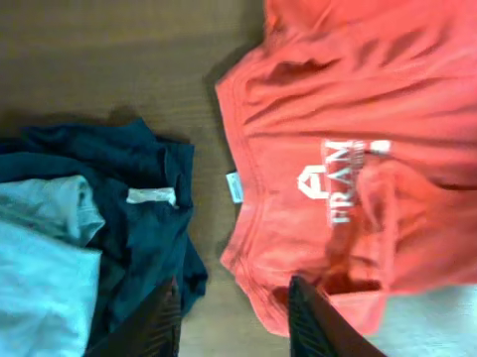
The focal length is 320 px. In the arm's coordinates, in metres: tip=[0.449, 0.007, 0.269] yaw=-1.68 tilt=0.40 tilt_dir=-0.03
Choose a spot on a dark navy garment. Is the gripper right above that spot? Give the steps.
Dark navy garment: pixel (119, 157)
Spot straight below the gripper: (243, 196)
Error right in the image ~ -0.130 m
Error up in the image ~ 0.043 m
Image right, in the arm's axes = (cos(yaw), sin(yaw)) = (cos(-1.68), sin(-1.68)) = (-0.109, -0.994)
Image up, in the arm's axes = (-sin(yaw), cos(yaw)) = (0.994, -0.109)
Move = error right * image right + error up * image up = -0.130 * (-0.109, -0.994) + 0.043 * (0.994, -0.109) = (0.057, 0.125) m
Target = tip + move = (0.449, 0.007) + (0.057, 0.125) = (0.506, 0.132) m
Length of the move = sqrt(0.057**2 + 0.125**2) = 0.137 m
Lined up (within 0.02 m)? 0.137 >= 0.02, so no
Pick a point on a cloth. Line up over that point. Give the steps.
Cloth: pixel (9, 273)
Spot straight below the gripper: (243, 196)
Error right in the image ~ -0.205 m
Error up in the image ~ -0.061 m
Image right, in the arm's axes = (cos(yaw), sin(yaw)) = (cos(-1.68), sin(-1.68)) = (-0.109, -0.994)
Image up, in the arm's axes = (-sin(yaw), cos(yaw)) = (0.994, -0.109)
Move = error right * image right + error up * image up = -0.205 * (-0.109, -0.994) + (-0.061) * (0.994, -0.109) = (-0.038, 0.210) m
Target = tip + move = (0.449, 0.007) + (-0.038, 0.210) = (0.411, 0.217) m
Length of the move = sqrt((-0.038)**2 + 0.210**2) = 0.213 m
Lined up before the move (within 0.02 m)? 0.213 >= 0.02, so no
